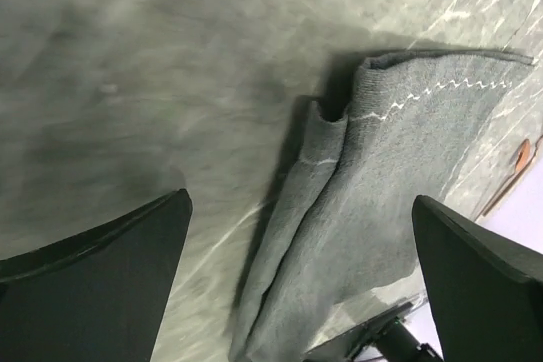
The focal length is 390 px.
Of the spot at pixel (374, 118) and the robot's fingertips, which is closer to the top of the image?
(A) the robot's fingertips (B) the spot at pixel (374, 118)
B
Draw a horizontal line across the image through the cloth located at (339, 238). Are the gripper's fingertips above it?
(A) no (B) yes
B
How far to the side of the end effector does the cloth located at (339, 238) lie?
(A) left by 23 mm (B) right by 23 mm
B
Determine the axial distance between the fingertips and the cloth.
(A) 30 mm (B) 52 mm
B
